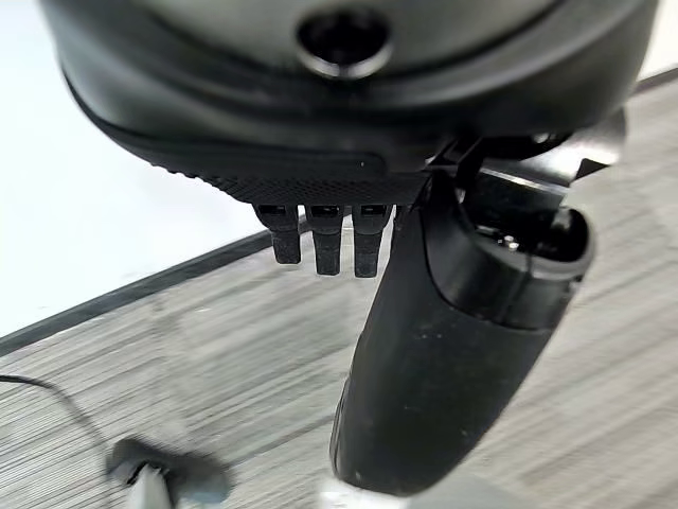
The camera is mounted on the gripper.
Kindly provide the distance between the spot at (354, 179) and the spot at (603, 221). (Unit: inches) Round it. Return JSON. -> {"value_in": 28}
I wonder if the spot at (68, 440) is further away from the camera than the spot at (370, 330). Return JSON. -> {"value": true}
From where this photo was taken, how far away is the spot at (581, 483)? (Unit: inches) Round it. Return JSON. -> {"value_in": 20}
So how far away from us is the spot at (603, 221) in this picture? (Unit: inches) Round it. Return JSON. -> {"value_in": 24}
